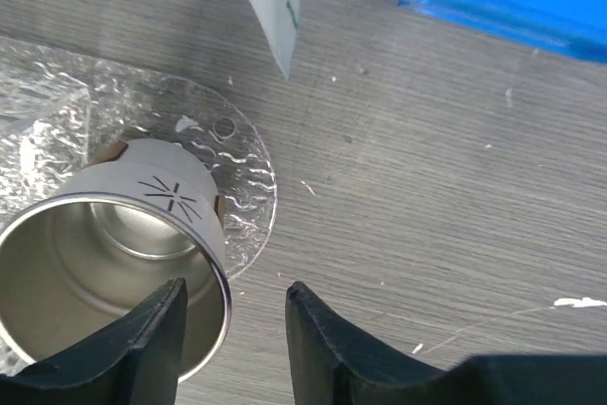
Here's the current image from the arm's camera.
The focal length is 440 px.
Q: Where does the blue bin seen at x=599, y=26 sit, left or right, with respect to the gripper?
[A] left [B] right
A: [B]
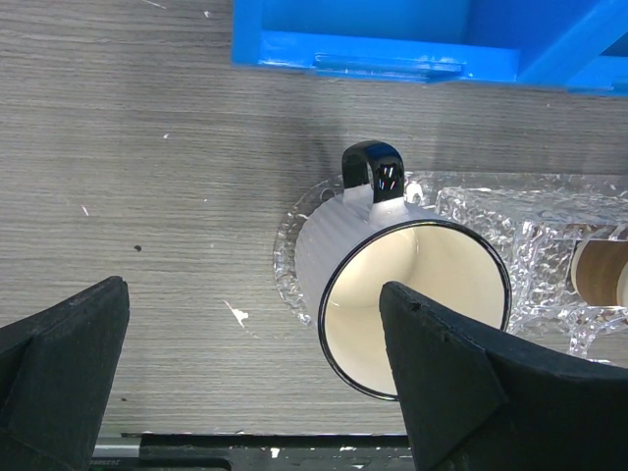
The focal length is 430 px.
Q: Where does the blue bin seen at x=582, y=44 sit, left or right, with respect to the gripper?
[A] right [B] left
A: [A]
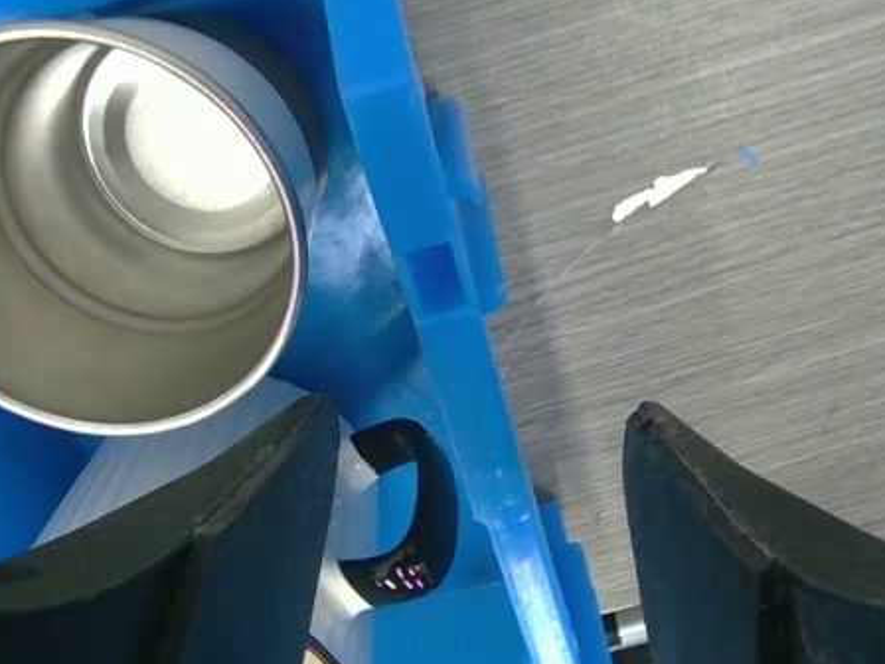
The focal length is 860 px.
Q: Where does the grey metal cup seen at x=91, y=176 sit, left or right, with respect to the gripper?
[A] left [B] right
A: [A]
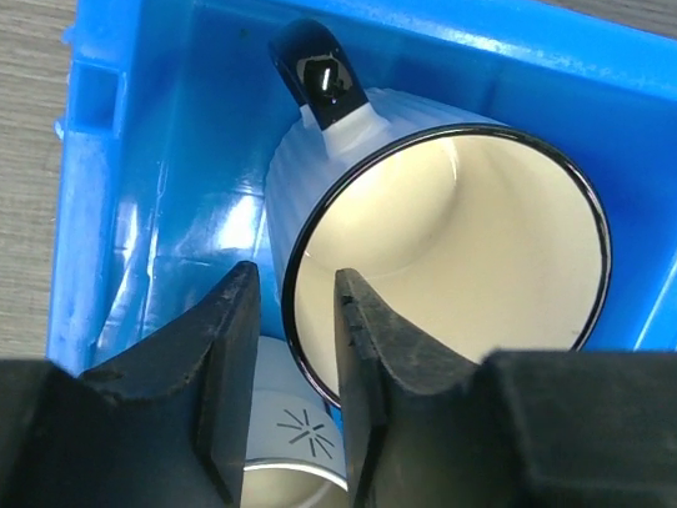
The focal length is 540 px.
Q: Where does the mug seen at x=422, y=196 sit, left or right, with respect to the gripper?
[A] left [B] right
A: [B]
